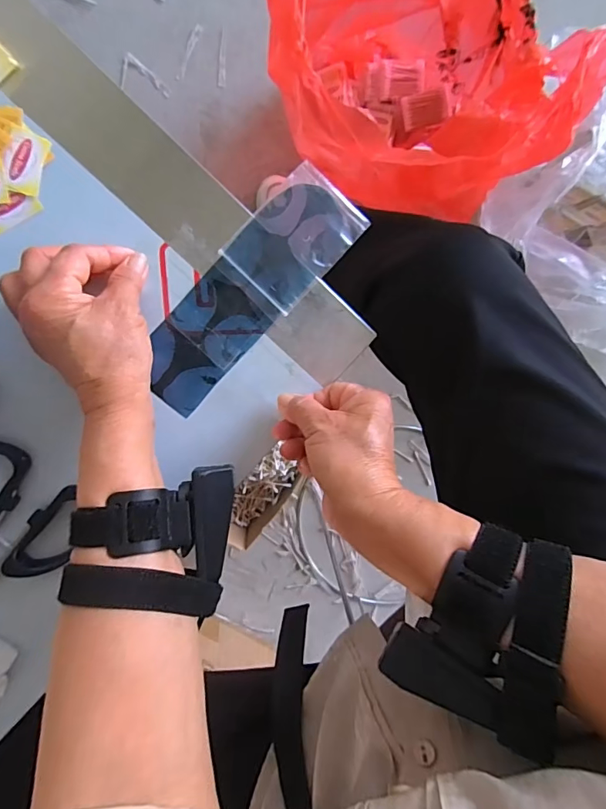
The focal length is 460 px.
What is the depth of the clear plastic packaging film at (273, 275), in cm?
33.8
